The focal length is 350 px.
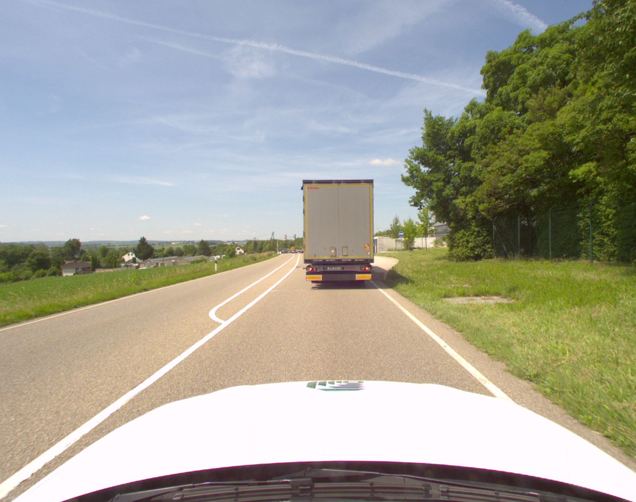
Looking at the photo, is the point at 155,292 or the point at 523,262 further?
the point at 523,262

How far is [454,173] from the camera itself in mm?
22461

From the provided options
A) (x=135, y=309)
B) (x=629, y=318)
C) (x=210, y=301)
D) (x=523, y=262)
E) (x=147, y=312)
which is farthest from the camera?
(x=523, y=262)

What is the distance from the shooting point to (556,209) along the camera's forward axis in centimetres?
1581

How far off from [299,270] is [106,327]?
53.0ft

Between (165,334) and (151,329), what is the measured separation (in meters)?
0.68

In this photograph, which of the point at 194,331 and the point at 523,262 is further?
the point at 523,262

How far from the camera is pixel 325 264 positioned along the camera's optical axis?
15.3 meters

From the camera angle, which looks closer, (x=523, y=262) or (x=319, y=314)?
(x=319, y=314)

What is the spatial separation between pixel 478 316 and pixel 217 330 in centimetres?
501

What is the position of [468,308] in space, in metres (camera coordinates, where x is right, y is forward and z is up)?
(3.58, 8.20, -1.34)

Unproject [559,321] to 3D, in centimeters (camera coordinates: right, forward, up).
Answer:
(419, 594, -121)

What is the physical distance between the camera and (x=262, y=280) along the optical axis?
16.9 m

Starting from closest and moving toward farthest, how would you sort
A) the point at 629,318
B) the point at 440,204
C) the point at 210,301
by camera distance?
the point at 629,318 < the point at 210,301 < the point at 440,204

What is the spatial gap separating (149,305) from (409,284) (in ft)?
28.1

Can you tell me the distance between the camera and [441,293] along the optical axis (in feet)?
36.1

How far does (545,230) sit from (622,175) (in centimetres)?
649

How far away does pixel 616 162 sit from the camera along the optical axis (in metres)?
13.3

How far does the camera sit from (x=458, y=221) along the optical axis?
22.6 meters

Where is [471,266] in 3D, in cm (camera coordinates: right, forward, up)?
(801, 1802, -80)

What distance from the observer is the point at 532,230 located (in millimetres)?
21038

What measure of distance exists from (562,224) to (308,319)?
14.9 m

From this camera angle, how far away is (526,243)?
69.4 ft
